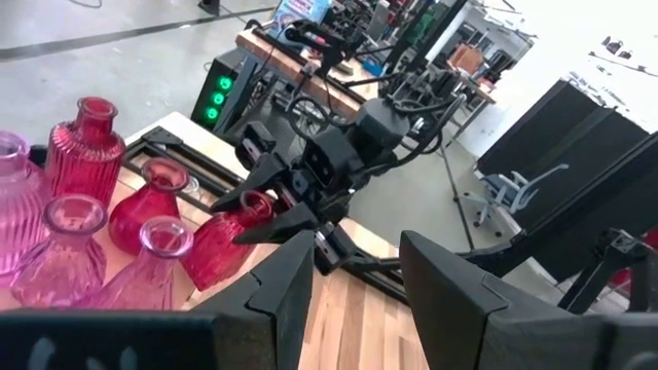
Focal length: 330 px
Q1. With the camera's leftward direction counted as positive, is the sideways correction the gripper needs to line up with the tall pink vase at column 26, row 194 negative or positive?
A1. Positive

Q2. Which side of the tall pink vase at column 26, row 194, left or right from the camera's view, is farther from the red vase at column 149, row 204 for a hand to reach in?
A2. Left

